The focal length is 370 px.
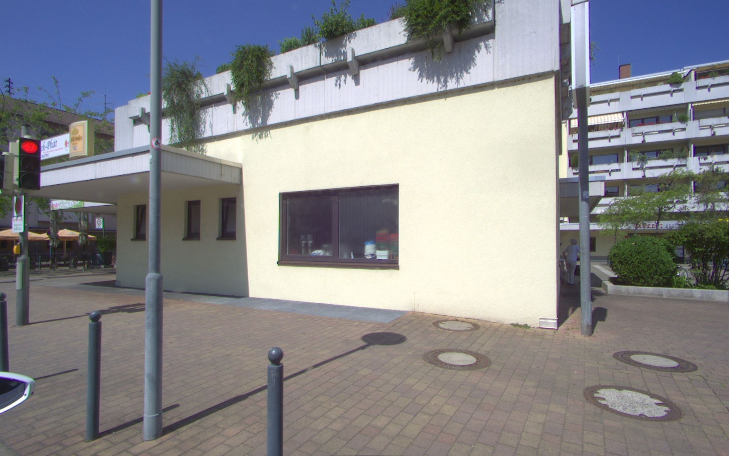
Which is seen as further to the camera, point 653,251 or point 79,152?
point 653,251

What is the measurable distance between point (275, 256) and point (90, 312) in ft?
11.9

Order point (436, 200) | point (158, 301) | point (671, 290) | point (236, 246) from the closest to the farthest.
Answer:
point (436, 200) < point (158, 301) < point (236, 246) < point (671, 290)

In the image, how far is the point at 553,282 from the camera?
5820mm

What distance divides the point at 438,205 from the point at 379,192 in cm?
128

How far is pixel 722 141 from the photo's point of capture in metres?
28.8

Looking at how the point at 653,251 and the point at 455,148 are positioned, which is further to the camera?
the point at 653,251

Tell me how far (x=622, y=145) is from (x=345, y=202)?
31.9 metres

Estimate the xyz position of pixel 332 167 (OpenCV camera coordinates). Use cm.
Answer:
(-69, -136, 779)

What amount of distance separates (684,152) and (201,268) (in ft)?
116

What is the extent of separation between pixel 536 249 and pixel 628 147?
107ft

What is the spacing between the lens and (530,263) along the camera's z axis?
5.98 meters

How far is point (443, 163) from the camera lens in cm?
666

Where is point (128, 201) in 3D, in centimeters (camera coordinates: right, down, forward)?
(-711, -96, 1122)

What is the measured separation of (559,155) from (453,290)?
270 cm

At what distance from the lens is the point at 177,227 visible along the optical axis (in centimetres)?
1011

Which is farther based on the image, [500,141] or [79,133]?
[79,133]

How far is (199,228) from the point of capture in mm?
9888

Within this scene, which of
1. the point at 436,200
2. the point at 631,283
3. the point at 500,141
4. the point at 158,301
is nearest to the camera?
the point at 500,141

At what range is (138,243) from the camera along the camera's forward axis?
1096 cm

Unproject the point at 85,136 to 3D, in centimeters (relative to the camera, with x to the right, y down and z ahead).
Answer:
(-640, -216, 855)

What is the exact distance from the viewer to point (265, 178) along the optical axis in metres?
8.68

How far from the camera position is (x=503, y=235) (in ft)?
20.3
